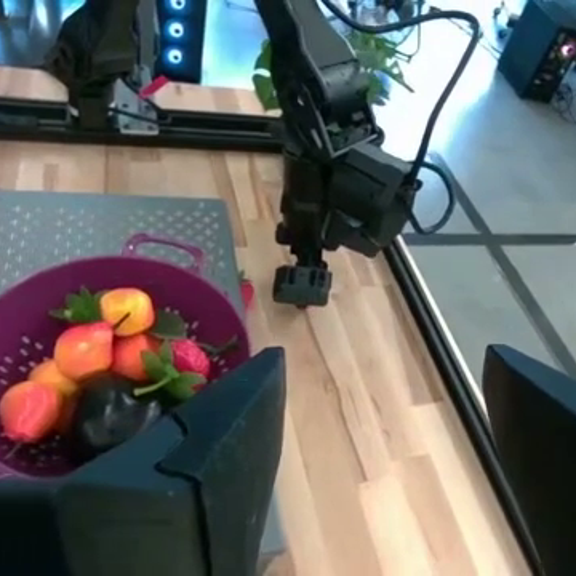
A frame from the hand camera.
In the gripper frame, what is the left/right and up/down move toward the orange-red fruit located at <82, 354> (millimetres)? 160 millimeters left, 83 millimeters down
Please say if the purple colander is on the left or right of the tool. left
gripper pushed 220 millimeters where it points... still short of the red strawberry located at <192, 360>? no
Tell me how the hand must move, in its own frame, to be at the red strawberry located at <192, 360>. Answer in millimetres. 98 millimeters left, 87 millimeters down, 163 millimeters forward
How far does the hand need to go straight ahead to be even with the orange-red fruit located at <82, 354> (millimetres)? 162 millimeters
